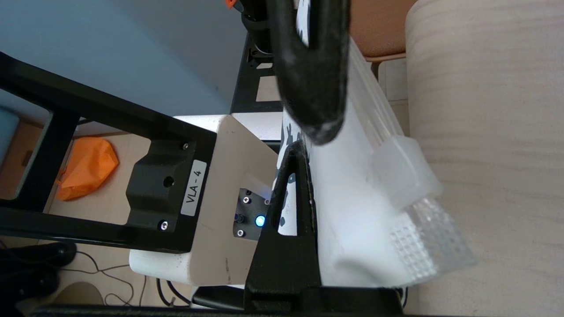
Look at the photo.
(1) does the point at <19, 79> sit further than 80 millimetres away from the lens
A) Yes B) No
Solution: A
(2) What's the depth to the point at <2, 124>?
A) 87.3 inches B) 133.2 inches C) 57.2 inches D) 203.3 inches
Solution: C
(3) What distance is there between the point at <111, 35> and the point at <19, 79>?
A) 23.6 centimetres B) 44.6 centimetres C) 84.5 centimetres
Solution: C
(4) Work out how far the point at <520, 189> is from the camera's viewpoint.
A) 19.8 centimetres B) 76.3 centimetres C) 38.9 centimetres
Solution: A
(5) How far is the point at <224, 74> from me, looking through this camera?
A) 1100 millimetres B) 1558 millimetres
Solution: A
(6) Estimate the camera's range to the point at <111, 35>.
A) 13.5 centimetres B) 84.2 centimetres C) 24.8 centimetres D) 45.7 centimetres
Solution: B
